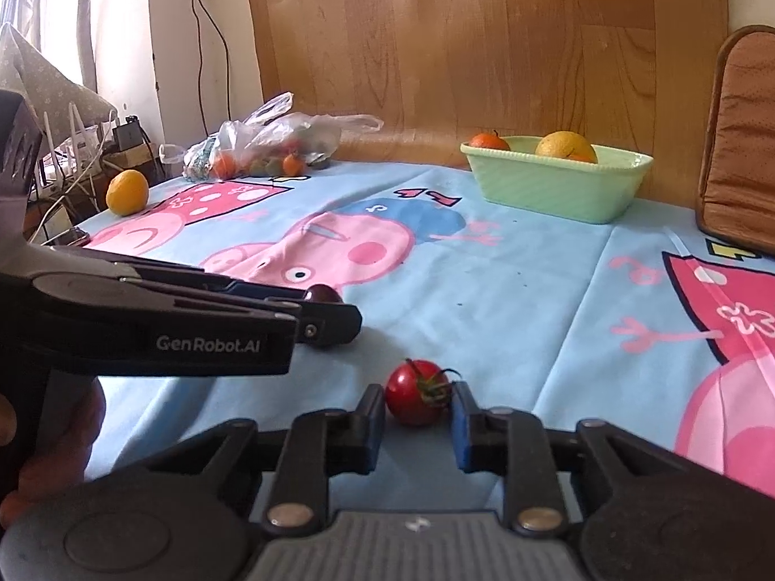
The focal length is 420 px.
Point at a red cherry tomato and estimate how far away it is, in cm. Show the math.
Location: (417, 392)
Opposite edges: (417, 359), (417, 426)
Size in pixels = 426 - 359 = 67 px
True size ≈ 2.3 cm
Distance from the camera = focal length × true size / size in pixels = 420 × 2.3 / 67 = 14.4 cm
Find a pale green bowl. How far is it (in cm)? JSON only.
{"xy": [574, 190], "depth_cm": 32.8}
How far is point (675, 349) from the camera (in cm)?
17.9
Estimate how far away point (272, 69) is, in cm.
67.3
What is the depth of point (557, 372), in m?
0.177
